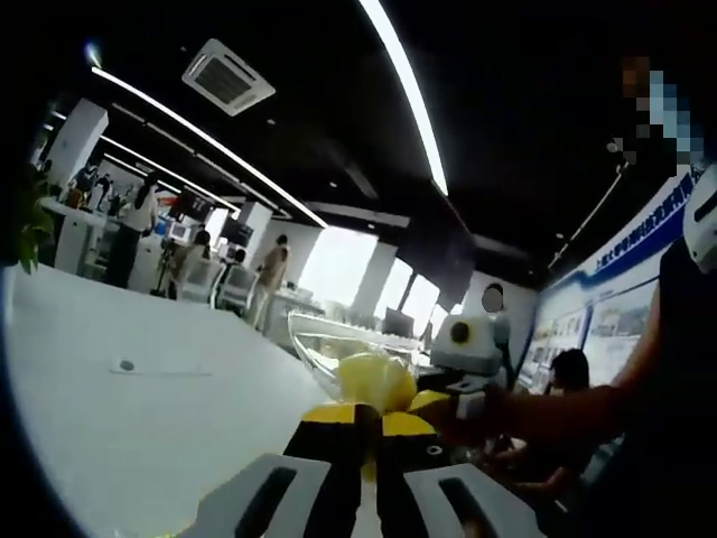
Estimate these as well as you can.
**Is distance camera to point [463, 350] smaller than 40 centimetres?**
Yes.

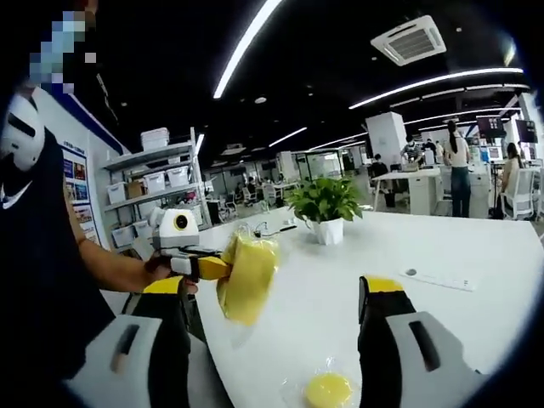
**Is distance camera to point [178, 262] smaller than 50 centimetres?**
Yes.

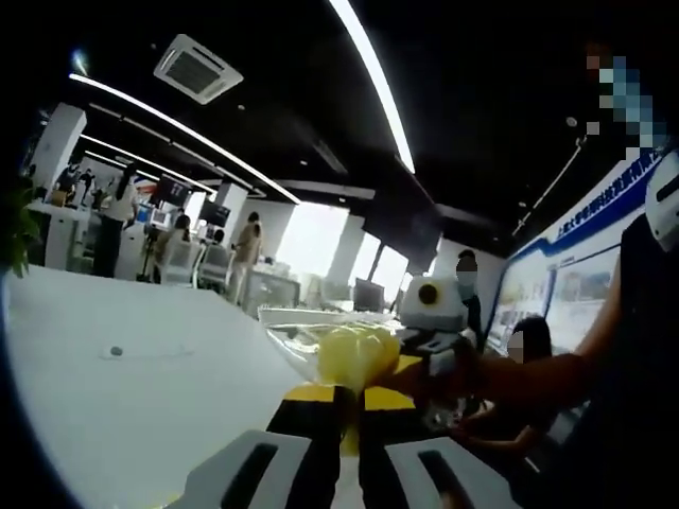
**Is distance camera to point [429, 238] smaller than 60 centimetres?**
No.

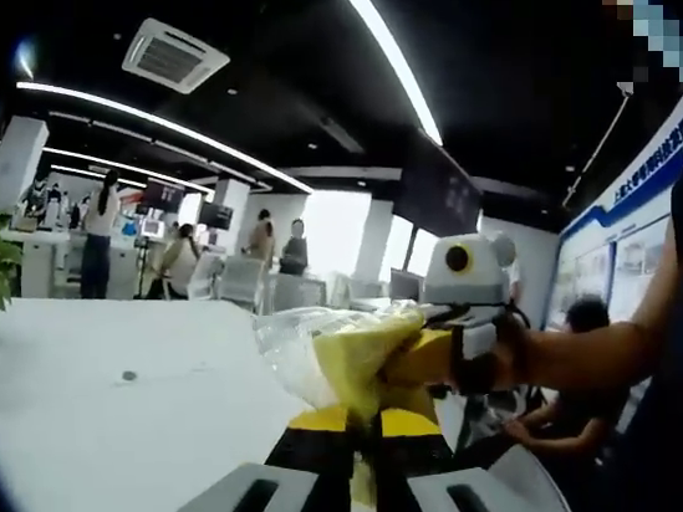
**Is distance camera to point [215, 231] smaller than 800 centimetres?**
Yes.

